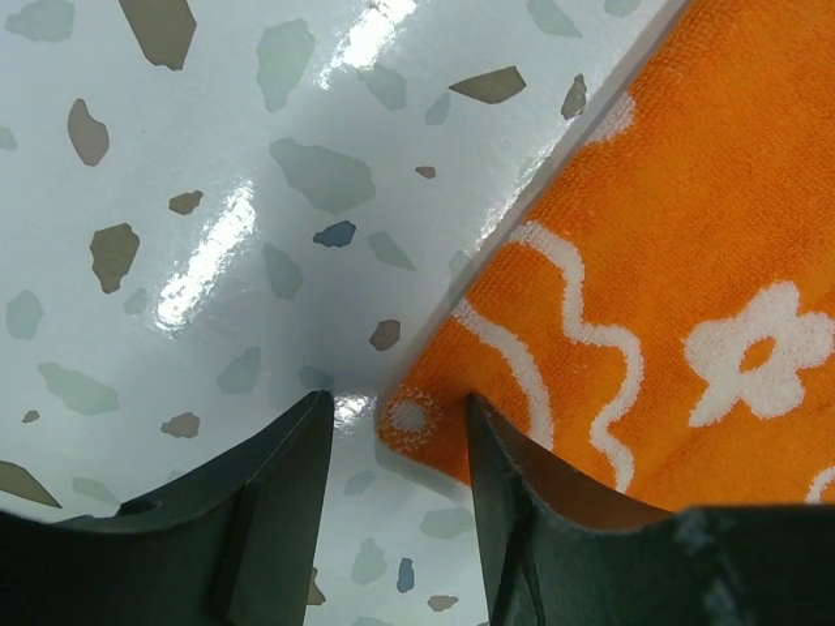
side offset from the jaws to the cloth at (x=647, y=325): Right: 7.3 cm
